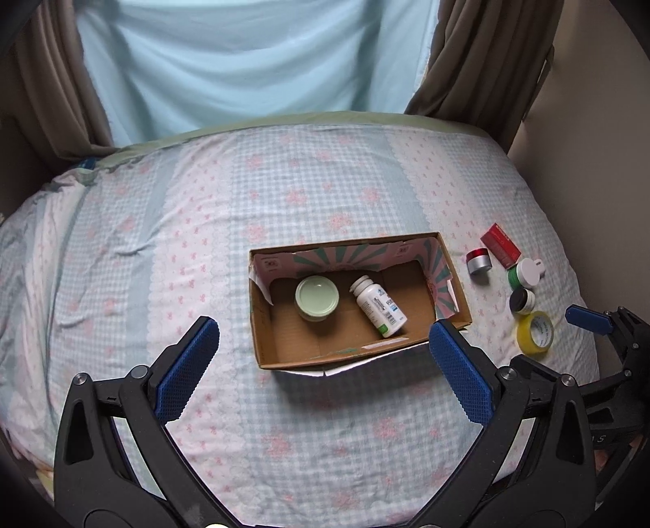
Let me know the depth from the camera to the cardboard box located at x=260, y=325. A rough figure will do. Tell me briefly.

Around 329mm.

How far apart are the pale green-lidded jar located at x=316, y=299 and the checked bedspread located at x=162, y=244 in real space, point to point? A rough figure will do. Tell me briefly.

Somewhere around 360mm.

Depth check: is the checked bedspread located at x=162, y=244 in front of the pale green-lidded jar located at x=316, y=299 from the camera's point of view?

No

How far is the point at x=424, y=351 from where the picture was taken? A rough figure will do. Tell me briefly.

395mm.

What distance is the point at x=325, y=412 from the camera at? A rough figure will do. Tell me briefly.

About 338mm from the camera.

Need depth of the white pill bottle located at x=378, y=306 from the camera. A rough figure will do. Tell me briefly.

Approximately 387mm.

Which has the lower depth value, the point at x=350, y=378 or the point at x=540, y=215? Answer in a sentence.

That would be the point at x=350, y=378.

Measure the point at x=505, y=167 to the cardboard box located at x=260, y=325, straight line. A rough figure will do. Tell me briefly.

Straight line: 878mm.

